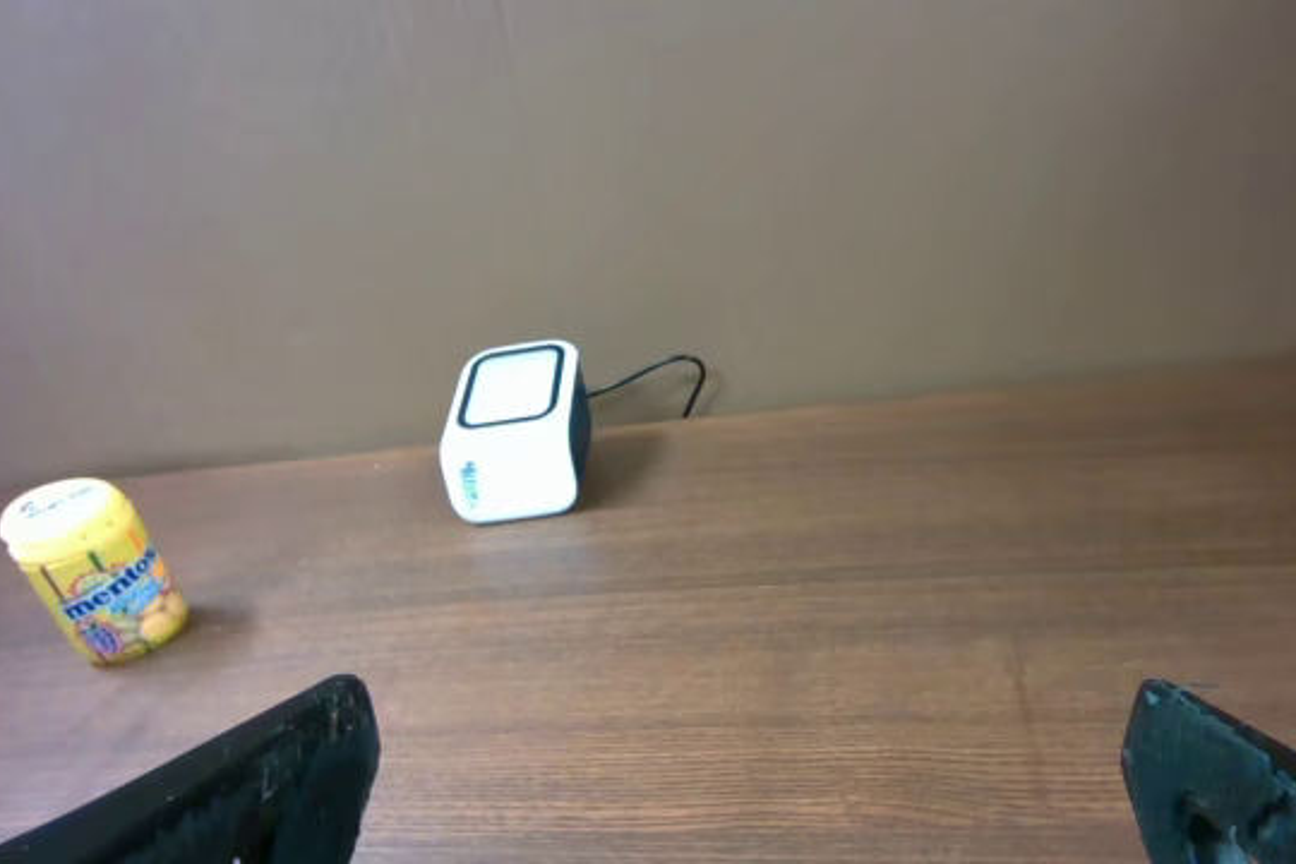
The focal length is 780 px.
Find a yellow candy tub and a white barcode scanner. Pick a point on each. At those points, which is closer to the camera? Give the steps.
Yellow candy tub: at (92, 572), depth ≈ 42.6 cm
White barcode scanner: at (512, 433), depth ≈ 51.6 cm
Comparison: 42.6 < 51.6
Closer to the camera: yellow candy tub
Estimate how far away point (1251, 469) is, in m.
0.460
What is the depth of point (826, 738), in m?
0.326
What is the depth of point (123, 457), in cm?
73.7
